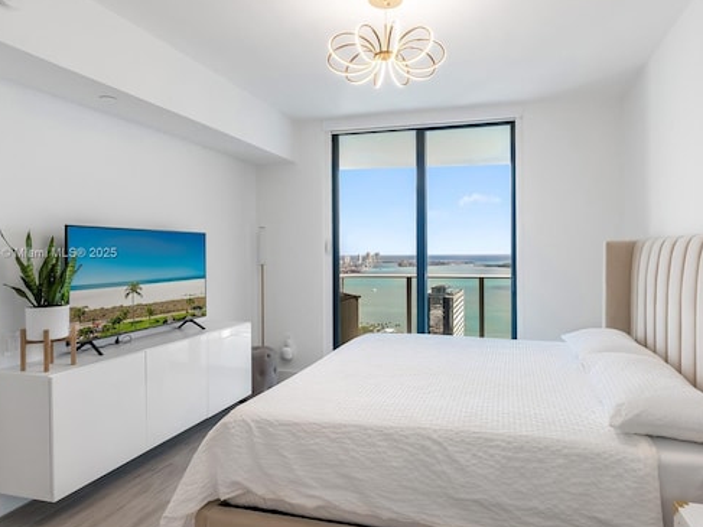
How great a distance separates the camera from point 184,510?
183 centimetres

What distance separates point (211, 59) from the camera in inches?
123

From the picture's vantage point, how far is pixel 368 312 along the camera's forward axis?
472 cm

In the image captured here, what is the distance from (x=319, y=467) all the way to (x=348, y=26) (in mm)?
2281

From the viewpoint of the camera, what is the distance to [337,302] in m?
4.68

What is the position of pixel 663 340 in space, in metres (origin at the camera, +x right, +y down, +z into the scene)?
(1.64, 0.40, 2.22)

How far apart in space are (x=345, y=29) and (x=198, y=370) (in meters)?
2.45

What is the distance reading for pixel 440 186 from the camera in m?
4.28

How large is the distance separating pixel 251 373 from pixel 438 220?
2228 mm

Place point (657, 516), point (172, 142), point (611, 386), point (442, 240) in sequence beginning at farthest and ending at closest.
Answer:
point (442, 240)
point (172, 142)
point (611, 386)
point (657, 516)

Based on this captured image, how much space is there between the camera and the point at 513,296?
4.06 m

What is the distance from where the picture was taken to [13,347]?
8.31 ft

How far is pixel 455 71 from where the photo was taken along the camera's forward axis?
10.4 ft

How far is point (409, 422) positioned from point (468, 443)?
9.2 inches

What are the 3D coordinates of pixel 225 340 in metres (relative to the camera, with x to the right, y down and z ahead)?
(-0.96, 0.59, 3.61)

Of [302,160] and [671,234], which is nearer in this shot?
[671,234]

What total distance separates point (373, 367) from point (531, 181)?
7.93 feet

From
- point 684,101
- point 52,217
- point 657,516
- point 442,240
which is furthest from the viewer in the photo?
point 442,240

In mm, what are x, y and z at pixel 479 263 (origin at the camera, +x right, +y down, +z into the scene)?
(1240, -1, 4217)

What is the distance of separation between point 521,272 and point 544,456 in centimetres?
266

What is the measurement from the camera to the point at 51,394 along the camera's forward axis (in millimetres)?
2292

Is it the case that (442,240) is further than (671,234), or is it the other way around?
(442,240)

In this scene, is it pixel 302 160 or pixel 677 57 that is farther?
pixel 302 160
